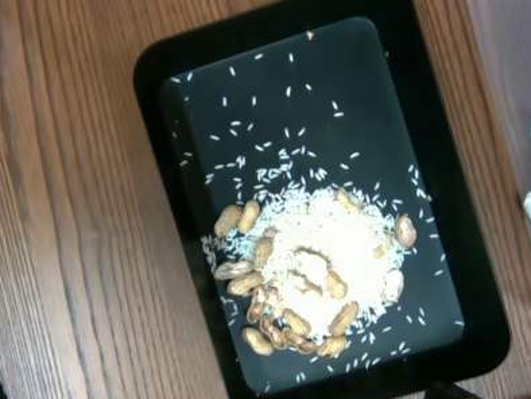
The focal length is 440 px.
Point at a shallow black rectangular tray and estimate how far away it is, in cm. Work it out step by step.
Location: (471, 352)
Endpoints: (183, 247), (458, 165)
Size in pixels = sqrt((458 - 183)^2 + (247 - 165)^2) = 287 px
Real size: about 19.4 cm
Distance = focal length * real size / size in pixels = 440 * 19.4 / 287 = 29.7 cm
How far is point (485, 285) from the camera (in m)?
0.292
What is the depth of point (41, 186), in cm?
33.7
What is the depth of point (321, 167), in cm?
32.0
